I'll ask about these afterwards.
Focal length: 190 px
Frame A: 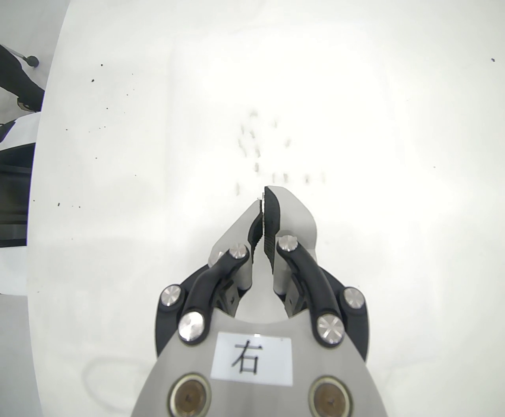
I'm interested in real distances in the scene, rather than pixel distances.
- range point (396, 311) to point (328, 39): 23.0 cm.
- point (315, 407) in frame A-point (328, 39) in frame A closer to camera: Point (315, 407) in frame A.
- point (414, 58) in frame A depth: 15.7 cm.
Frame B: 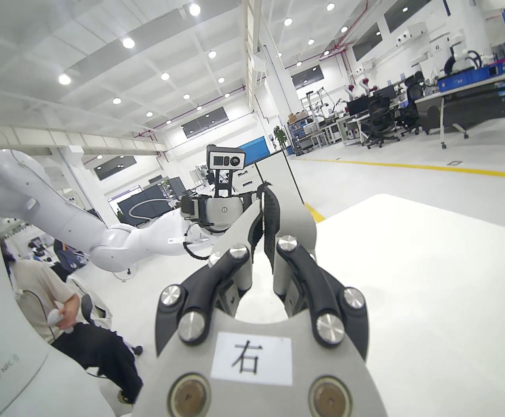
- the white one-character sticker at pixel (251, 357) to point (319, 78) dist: 749.6 cm.
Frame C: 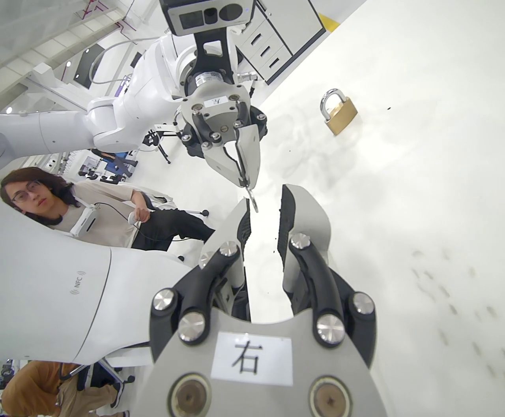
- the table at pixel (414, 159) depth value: 19.5 cm.
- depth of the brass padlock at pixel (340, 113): 26.4 cm.
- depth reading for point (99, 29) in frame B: 247.4 cm.
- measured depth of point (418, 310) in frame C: 14.9 cm.
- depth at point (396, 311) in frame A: 12.6 cm.
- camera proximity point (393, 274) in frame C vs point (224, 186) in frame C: Point (393, 274) in frame C.
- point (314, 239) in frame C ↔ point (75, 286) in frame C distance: 40.4 cm.
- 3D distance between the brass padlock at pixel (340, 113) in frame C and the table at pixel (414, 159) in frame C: 11.5 cm.
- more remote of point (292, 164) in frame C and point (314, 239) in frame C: Point (292, 164) in frame C.
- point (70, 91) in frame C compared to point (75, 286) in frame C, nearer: Point (75, 286) in frame C.
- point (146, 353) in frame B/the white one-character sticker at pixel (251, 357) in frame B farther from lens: Point (146, 353) in frame B.
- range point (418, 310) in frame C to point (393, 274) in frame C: 3.3 cm.
